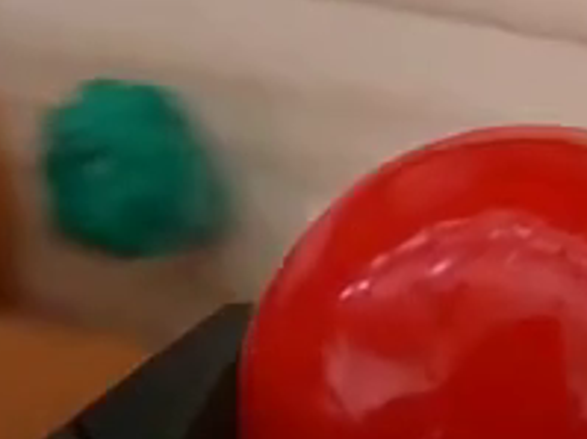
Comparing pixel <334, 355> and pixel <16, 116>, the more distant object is pixel <16, 116>.
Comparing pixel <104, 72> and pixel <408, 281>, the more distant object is pixel <104, 72>.
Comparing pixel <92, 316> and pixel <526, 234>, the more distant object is pixel <92, 316>.
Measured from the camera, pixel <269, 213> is 297 mm away.
